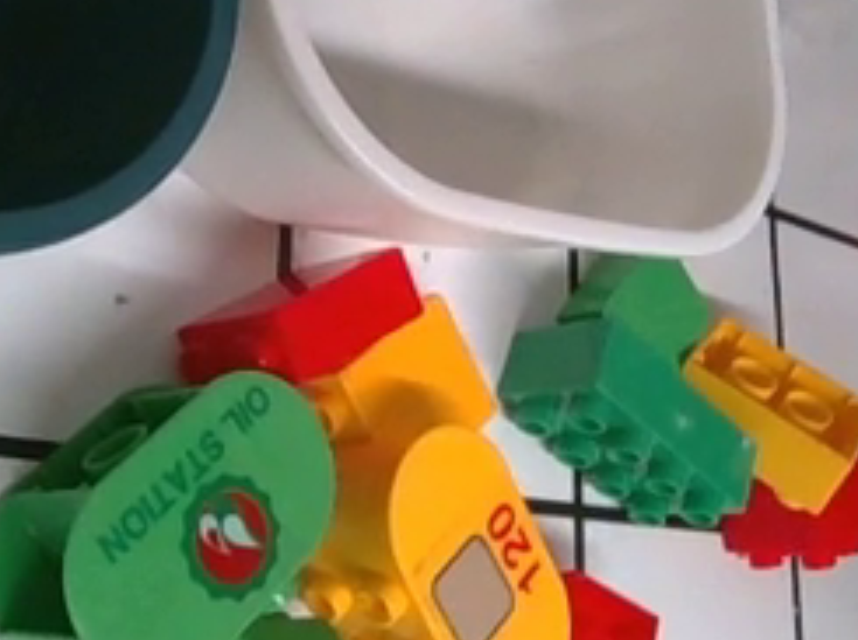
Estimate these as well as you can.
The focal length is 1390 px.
1. After flipping this image so left swaps with right, is the green plastic brick near (x=586, y=389) on the right or left?
left
2. Which image half, left or right, should the arm drop a lid in so it is on the other side from the green plastic brick near (x=586, y=389)?
left
